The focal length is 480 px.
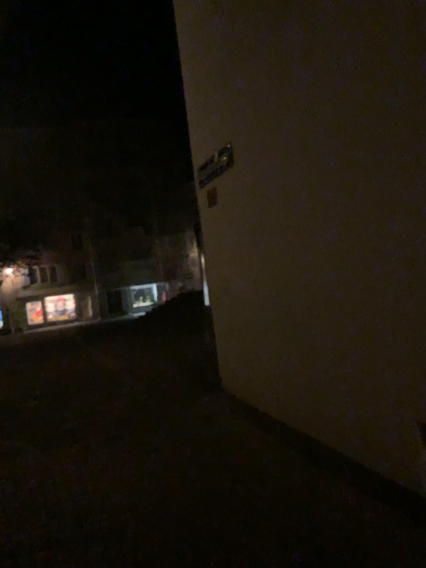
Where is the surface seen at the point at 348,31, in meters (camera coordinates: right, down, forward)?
(0.75, -1.35, 2.62)

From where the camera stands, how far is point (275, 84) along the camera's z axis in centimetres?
337

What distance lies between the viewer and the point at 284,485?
10.3ft

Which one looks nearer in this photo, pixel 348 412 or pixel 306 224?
pixel 348 412

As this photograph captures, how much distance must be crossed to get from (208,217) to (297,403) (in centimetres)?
212

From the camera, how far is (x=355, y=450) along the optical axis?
3.01m

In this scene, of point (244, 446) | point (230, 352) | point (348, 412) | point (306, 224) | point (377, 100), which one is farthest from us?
point (230, 352)

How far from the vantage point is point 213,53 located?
4309 mm

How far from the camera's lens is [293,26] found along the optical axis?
122 inches

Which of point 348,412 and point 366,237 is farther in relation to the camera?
point 348,412

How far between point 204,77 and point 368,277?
113 inches

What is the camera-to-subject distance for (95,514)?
3.16m

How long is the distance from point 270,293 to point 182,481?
1.55 m

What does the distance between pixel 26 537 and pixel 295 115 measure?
10.5ft

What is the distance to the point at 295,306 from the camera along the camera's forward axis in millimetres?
3506

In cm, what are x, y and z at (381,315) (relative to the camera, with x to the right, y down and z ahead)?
(94, 21, 265)

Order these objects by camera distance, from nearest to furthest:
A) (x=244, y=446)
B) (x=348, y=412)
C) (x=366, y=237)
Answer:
(x=366, y=237) → (x=348, y=412) → (x=244, y=446)

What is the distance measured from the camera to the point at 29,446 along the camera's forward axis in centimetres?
468

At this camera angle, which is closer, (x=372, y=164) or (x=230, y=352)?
(x=372, y=164)

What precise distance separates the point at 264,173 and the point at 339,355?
1.50 m

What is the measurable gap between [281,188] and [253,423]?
2.16 meters

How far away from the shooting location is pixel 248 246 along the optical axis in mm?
4121

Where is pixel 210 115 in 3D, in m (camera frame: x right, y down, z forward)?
(-0.01, -1.55, 4.57)
